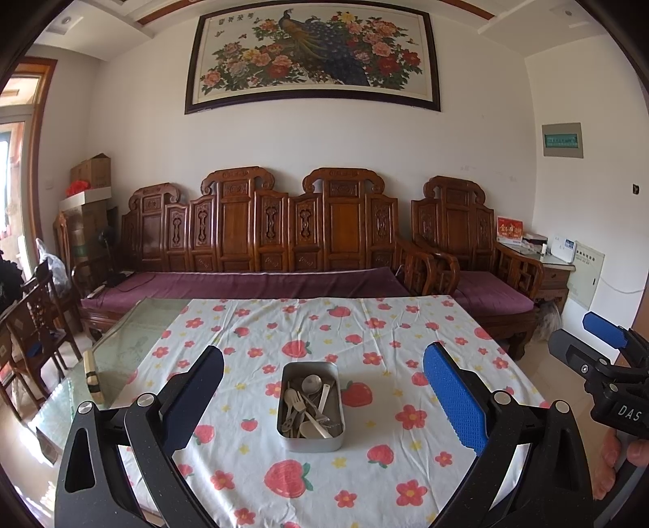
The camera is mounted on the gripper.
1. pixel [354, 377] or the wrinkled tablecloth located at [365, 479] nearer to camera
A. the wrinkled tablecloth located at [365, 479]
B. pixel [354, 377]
A
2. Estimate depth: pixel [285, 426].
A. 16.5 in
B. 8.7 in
A
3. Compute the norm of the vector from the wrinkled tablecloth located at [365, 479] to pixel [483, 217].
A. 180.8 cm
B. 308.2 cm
A
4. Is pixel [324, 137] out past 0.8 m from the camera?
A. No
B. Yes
B
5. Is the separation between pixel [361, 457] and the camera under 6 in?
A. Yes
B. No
B
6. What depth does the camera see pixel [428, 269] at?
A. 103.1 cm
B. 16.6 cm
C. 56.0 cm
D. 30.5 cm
A
